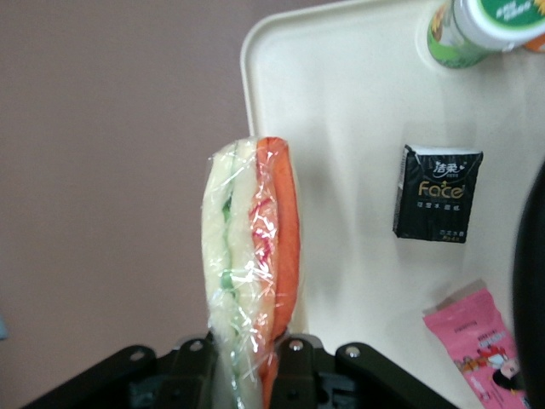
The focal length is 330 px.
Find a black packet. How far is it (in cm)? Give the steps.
Position in the image: (435, 194)
Endpoints: (430, 240), (443, 149)
Size in the image = √((443 − 430)² + (240 − 149)²) = 92 px
True size ≈ 7.1 cm
Distance from the camera = focal length × true size ÷ size in the image = 330 × 7.1 ÷ 92 = 25.5 cm
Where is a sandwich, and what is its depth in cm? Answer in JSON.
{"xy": [250, 248], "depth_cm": 15.8}
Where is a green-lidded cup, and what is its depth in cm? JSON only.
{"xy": [476, 25], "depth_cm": 17.5}
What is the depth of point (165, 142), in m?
0.306
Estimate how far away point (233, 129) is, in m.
0.293
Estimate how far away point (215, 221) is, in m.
0.170
